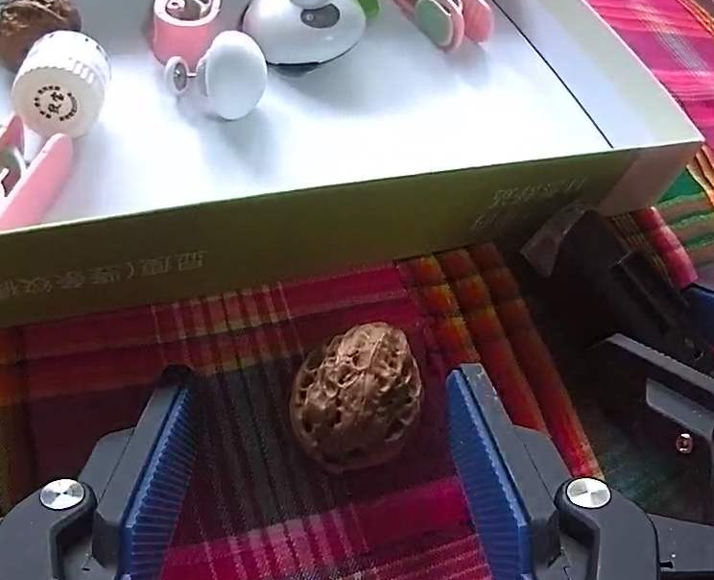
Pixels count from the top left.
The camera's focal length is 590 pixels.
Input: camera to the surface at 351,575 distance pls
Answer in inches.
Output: around 4.5 inches
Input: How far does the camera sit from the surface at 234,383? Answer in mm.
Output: around 131 millimeters
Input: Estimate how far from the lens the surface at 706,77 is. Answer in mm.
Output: around 271 millimeters
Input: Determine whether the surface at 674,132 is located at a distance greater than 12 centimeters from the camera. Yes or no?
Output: yes
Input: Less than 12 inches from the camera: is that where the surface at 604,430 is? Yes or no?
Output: yes
